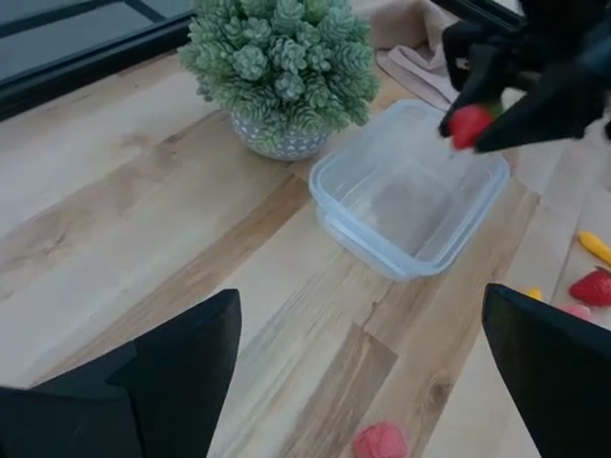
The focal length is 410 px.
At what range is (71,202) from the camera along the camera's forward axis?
0.311 metres

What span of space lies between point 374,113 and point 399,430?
12.67 inches

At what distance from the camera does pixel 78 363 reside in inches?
9.80

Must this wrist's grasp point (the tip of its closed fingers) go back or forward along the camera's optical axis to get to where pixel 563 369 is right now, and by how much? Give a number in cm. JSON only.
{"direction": "back", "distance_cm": 3.6}

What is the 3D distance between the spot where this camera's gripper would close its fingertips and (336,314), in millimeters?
198

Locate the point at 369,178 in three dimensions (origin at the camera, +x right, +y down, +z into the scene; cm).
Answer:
(6.1, -4.7, 39.0)

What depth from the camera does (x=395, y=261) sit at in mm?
294

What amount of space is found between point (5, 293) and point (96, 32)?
195.6 centimetres

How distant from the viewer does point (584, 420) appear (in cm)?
6.8

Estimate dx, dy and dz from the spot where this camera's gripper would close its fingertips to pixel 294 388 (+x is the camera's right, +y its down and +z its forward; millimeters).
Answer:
(-21, 83, 157)

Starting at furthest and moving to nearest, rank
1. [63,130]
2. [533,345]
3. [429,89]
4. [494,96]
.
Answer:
[429,89], [63,130], [494,96], [533,345]

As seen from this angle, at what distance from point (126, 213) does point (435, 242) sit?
25.5 cm

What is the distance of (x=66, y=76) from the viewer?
365 millimetres

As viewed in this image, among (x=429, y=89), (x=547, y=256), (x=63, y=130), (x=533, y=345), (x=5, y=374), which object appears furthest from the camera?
(x=429, y=89)

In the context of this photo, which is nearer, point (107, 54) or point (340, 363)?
point (340, 363)

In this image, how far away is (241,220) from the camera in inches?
13.13

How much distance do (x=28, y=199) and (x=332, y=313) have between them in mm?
236

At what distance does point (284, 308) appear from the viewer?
0.975ft

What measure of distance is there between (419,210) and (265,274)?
161 mm

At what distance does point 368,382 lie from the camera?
278mm

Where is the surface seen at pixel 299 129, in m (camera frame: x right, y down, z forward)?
(-0.004, -0.073, 0.304)

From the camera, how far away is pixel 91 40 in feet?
5.895

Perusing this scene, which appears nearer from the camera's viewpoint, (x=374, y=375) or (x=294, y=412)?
(x=294, y=412)

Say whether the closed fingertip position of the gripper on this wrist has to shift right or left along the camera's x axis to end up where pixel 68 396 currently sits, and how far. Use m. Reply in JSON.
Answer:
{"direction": "left", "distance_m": 0.042}

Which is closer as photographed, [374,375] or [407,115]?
[374,375]

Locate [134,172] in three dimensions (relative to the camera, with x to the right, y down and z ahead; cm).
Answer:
(-13.8, -4.6, 33.9)

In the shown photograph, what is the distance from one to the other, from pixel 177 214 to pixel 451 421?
0.249m
